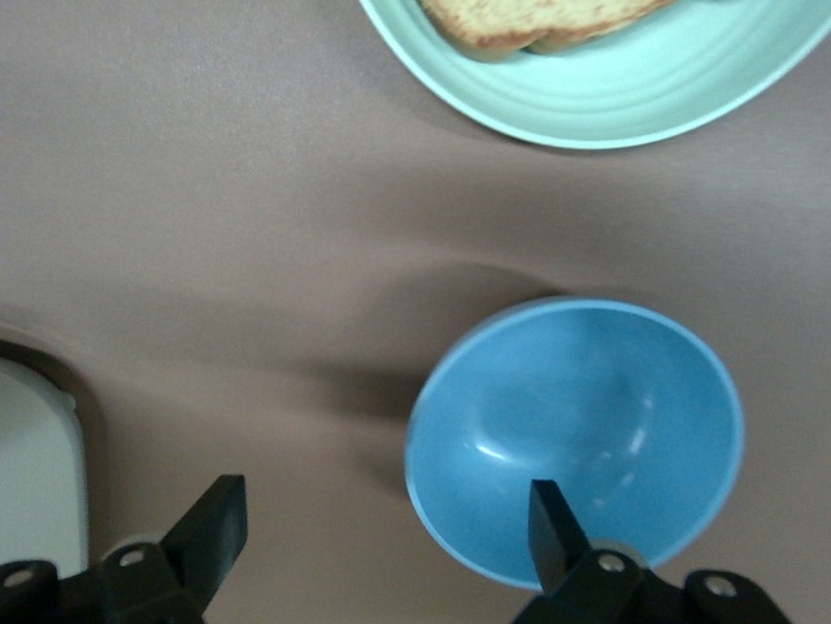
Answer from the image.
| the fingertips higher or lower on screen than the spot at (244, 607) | Higher. |
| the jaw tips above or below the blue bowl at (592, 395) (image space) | Below. |
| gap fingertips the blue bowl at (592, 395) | 127 mm. |
